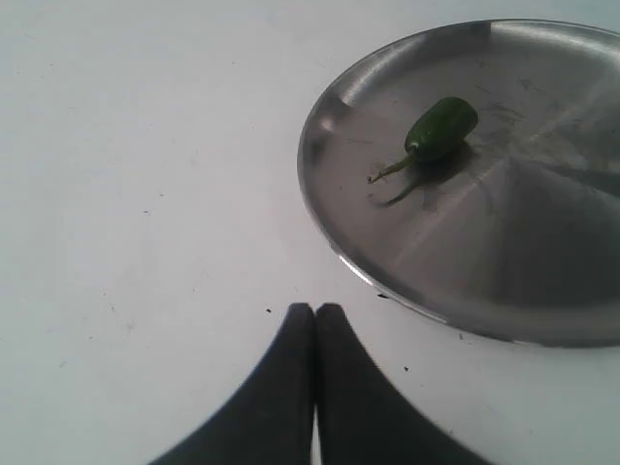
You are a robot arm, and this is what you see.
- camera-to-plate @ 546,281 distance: 0.24 metres
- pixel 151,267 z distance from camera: 0.28 metres
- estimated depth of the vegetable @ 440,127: 0.28 metres
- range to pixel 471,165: 0.29 metres
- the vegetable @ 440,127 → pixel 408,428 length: 0.24 metres
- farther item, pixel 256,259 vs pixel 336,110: Pixel 336,110
